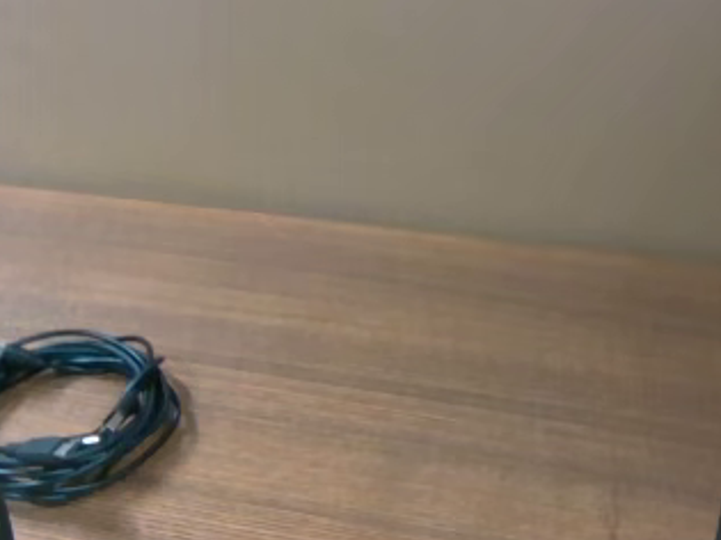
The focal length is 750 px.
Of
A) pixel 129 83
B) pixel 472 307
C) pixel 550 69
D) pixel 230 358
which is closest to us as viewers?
pixel 230 358

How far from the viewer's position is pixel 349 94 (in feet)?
1.998

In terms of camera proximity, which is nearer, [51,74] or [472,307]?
[472,307]

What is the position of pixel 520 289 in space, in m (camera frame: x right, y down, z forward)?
(0.119, 0.014, 0.549)

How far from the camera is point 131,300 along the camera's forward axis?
50.9 centimetres

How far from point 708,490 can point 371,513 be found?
17.1 cm

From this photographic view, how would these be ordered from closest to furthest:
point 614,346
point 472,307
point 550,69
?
point 614,346
point 472,307
point 550,69

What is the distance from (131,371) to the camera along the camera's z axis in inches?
16.34

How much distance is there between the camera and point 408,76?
0.595 metres

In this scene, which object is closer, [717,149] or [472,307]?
[472,307]

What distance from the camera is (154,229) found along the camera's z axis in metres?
0.613

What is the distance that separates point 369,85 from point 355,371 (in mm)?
262

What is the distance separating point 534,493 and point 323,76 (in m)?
0.379

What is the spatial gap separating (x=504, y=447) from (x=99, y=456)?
0.663 ft

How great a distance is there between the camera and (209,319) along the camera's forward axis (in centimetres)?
49.2

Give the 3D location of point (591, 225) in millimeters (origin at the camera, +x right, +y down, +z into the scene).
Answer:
(196, -38, 624)

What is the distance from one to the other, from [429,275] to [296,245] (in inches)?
4.39

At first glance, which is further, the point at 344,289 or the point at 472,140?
the point at 472,140

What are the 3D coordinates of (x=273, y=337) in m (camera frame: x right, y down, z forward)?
(-0.055, 0.043, 0.476)

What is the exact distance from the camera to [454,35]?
22.66 inches

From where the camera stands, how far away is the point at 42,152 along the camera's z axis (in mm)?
678

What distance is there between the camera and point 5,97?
66.0cm

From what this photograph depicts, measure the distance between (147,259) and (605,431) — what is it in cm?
34.9
